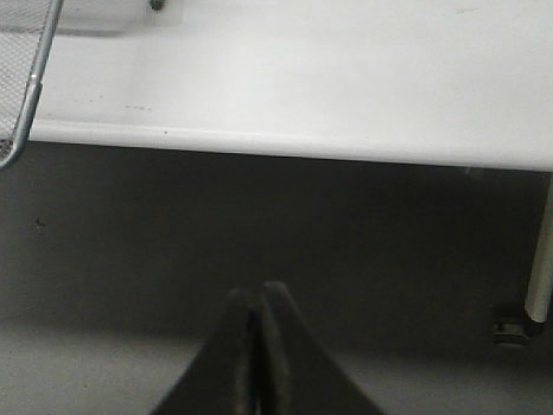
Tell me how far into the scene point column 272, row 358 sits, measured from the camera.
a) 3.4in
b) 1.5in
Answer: a)
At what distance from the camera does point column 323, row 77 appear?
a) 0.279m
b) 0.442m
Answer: b)
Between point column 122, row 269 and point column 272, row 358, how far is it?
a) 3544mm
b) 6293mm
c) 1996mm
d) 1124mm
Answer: d)
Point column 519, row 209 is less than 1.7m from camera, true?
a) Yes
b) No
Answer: a)
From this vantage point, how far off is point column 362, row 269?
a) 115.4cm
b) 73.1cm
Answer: a)
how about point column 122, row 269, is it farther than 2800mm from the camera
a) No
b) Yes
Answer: a)
